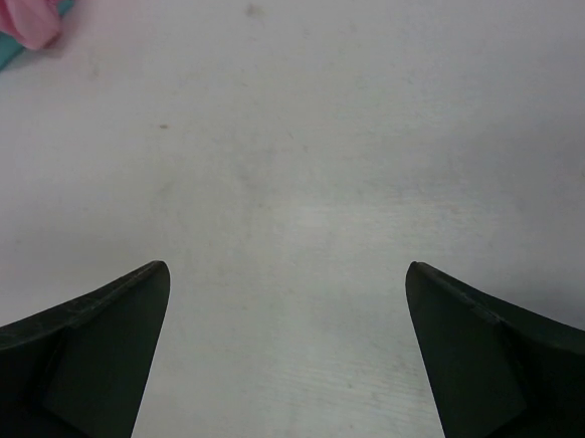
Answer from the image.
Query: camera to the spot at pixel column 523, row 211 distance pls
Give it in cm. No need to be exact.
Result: around 23 centimetres
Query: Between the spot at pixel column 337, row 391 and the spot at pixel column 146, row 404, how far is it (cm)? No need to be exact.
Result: around 18 centimetres
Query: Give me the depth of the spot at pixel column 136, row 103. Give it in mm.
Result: around 378 millimetres
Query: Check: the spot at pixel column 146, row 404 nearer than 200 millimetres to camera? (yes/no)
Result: no
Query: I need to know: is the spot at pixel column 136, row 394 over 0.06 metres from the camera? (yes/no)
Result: yes
